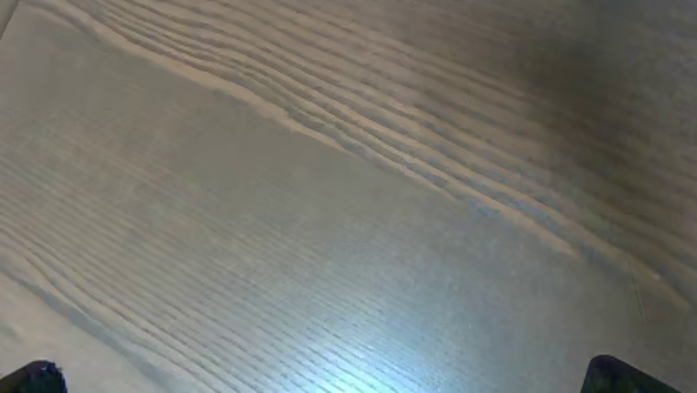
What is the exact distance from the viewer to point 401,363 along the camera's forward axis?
0.332m

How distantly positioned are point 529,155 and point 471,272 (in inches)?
3.11

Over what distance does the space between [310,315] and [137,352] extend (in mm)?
125

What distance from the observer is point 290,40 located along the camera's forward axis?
36.9 cm

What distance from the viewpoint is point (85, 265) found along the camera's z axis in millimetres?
374

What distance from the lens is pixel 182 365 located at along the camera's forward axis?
0.354 meters

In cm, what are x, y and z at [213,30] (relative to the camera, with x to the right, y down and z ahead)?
(-9.7, -11.8, 38.0)

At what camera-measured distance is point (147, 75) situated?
0.384 m

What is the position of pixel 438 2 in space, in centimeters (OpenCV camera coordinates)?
(5.8, -12.6, 35.6)

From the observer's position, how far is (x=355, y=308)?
0.340 m

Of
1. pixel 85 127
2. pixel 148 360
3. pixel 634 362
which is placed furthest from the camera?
pixel 85 127

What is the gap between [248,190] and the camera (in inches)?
14.21

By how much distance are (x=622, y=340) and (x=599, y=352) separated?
0.047ft

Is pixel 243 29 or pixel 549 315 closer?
pixel 549 315

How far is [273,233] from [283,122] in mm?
75

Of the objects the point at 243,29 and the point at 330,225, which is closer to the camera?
the point at 330,225

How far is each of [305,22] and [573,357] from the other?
269 mm

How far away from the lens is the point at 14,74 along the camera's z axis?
0.403 meters

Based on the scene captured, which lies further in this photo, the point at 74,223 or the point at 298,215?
the point at 74,223

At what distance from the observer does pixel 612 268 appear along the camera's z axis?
1.052 feet

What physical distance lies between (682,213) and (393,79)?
18.6 centimetres

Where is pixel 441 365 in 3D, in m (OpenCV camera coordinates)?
(0.055, 0.101, 0.328)

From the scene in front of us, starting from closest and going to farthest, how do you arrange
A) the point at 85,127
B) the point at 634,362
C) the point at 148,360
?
the point at 634,362 → the point at 148,360 → the point at 85,127
